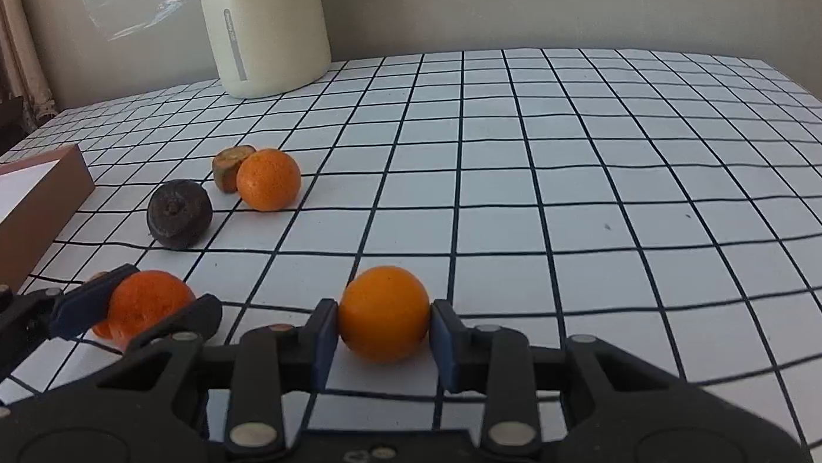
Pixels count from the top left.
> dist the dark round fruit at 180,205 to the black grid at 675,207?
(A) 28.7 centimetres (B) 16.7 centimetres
A
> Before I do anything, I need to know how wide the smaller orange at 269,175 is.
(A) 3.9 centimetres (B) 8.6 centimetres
A
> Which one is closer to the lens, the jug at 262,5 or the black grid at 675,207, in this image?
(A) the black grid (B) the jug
A
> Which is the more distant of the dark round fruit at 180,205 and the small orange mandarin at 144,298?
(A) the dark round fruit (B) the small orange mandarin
A
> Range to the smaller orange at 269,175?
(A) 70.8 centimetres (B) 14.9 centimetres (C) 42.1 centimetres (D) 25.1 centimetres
D
